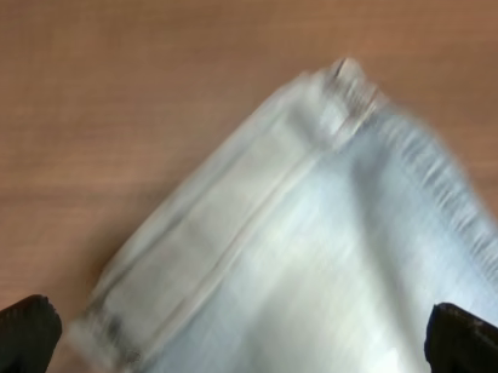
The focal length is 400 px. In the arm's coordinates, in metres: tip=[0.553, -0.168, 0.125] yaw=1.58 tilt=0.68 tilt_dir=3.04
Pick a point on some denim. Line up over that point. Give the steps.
Denim: pixel (272, 286)
Going straight down, the gripper lands at: (218, 288)
Gap right in the picture ≈ 0.030 m
Gap up in the picture ≈ 0.001 m
Picture right, in the arm's axes = (cos(yaw), sin(yaw)) = (cos(1.58), sin(1.58)) = (-0.009, 1.000)
Picture up, in the arm's axes = (-sin(yaw), cos(yaw)) = (-1.000, -0.009)
Move = gap right * picture right + gap up * picture up = 0.030 * (-0.009, 1.000) + 0.001 * (-1.000, -0.009) = (-0.001, 0.030) m
New position = tip + move = (0.553, -0.168) + (-0.001, 0.030) = (0.552, -0.138) m
Distance to move = sqrt((-0.001)^2 + 0.030^2) = 0.030 m
Lined up to begin with (within 0.02 m)? 0.030 >= 0.02, so no
